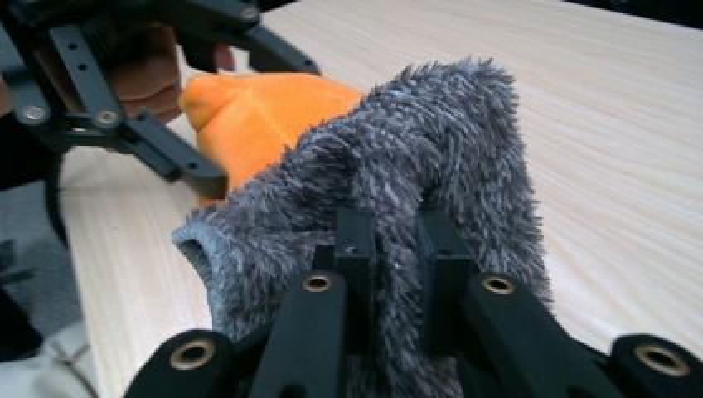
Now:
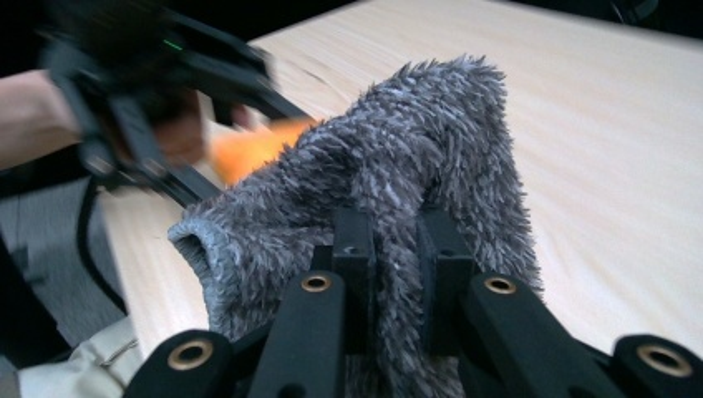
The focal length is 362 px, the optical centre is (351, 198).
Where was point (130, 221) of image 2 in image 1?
[88, 213]
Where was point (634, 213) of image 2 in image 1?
[605, 198]
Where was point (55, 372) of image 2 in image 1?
[15, 369]
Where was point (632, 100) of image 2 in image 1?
[611, 82]
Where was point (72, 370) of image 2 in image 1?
[31, 368]
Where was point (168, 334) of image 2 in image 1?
[118, 329]
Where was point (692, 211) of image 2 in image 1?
[663, 195]
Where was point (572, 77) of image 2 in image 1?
[551, 59]
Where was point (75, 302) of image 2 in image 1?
[62, 296]
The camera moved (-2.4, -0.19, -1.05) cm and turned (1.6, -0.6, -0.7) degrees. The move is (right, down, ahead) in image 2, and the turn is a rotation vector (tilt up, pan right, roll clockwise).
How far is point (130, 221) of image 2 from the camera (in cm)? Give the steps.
In image 1: (88, 213)
Lens distortion: small
With the camera's turn undone = (88, 213) rotated by (-1.6, 0.6, 0.7) degrees = (93, 220)
Shift in x = 93 - 130 = -37 px
Pixels from centre = 93 - 351 = -258 px
Depth = (focal length × move right - pixels from centre × move ahead) / shift = (362 × (-2.4) - (-258) × (-1.05)) / (-37) = (-868.8 - 270.9) / (-37) = -1139.7 / (-37) = 30.8 cm
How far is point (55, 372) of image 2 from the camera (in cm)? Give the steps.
In image 1: (15, 369)
Lens distortion: small
With the camera's turn undone = (15, 369) rotated by (-1.6, 0.6, 0.7) degrees = (15, 376)
Shift in x = 15 - 55 = -40 px
Pixels from centre = 15 - 351 = -336 px
Depth = (focal length × move right - pixels from centre × move ahead) / shift = (362 × (-2.4) - (-336) × (-1.05)) / (-40) = (-868.8 - 352.8) / (-40) = -1221.6 / (-40) = 30.5 cm
